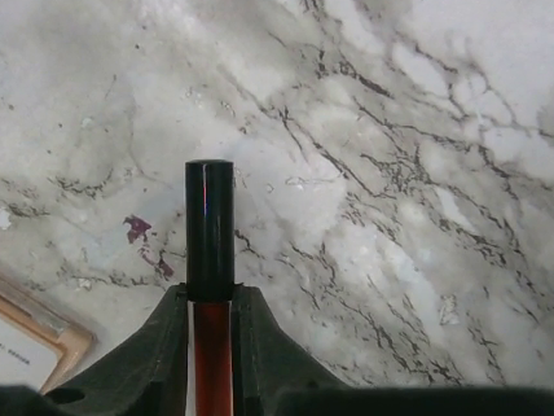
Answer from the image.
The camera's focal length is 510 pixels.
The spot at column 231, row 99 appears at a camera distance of 17.0 cm.
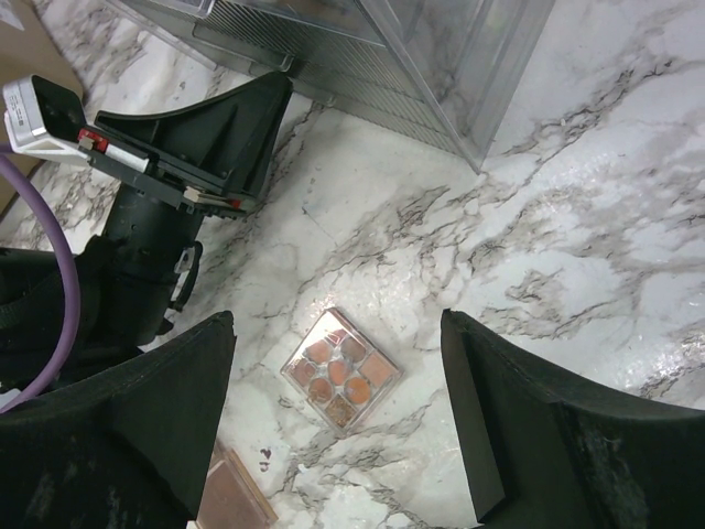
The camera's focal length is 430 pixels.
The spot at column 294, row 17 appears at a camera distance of 15.9 cm.
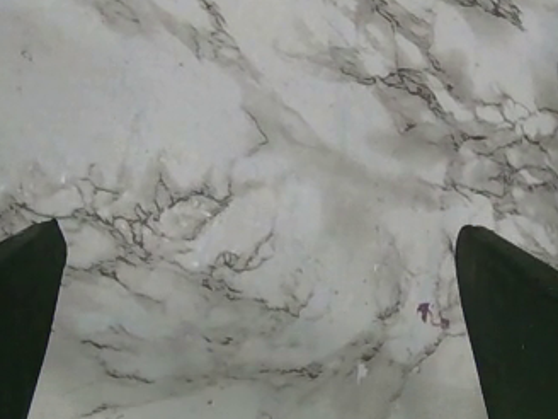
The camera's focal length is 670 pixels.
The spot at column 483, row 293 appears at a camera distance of 13.1 cm.
